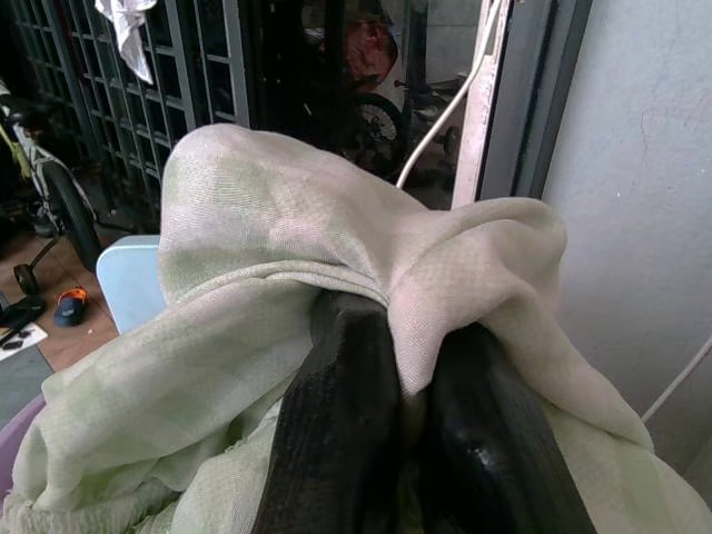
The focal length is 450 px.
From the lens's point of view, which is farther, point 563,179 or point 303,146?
point 563,179

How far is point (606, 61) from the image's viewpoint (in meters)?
0.577

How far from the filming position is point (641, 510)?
83 millimetres

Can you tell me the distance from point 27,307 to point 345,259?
1.505 meters

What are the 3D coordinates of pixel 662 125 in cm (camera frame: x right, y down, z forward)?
(38.5, -16.9, 56.6)

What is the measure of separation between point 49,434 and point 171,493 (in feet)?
0.098

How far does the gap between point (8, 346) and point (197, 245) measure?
4.608 ft

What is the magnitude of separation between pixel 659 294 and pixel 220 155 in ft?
2.360

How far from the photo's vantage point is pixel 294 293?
0.088 meters

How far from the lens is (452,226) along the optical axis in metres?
0.085

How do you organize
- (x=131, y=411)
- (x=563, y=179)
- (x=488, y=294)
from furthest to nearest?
(x=563, y=179) → (x=131, y=411) → (x=488, y=294)

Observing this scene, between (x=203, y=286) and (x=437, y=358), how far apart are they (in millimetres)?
57

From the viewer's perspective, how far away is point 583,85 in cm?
60.3

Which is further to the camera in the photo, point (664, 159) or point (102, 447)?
point (664, 159)

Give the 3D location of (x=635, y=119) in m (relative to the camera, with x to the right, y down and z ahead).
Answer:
(0.361, -0.181, 0.582)

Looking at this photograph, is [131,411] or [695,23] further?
[695,23]

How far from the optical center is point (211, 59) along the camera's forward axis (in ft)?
3.576

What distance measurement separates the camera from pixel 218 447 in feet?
0.333

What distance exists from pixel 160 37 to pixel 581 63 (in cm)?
104.2

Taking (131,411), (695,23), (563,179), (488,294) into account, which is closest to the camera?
(488,294)

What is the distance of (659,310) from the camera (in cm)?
65.0

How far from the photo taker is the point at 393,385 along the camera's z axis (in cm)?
6.1

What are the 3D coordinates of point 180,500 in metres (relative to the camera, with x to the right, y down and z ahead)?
(-0.038, 0.052, 0.097)
